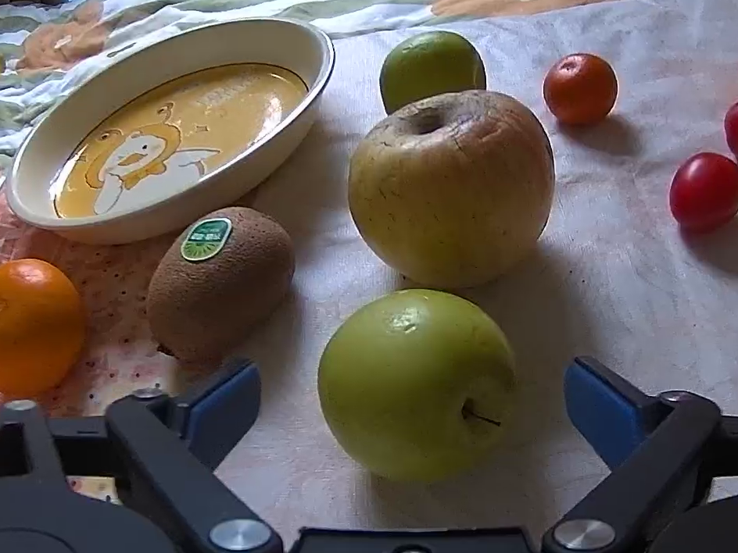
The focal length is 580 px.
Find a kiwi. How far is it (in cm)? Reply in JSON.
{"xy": [222, 287], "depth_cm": 19.5}
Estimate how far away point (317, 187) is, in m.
0.270
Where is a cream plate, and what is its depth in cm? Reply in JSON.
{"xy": [34, 193], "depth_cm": 27.8}
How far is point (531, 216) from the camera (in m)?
0.190
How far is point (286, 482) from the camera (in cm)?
16.9
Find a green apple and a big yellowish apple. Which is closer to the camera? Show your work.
Green apple: at (417, 384), depth ≈ 14.0 cm
Big yellowish apple: at (453, 189), depth ≈ 17.8 cm
Comparison: 14.0 < 17.8
Closer to the camera: green apple
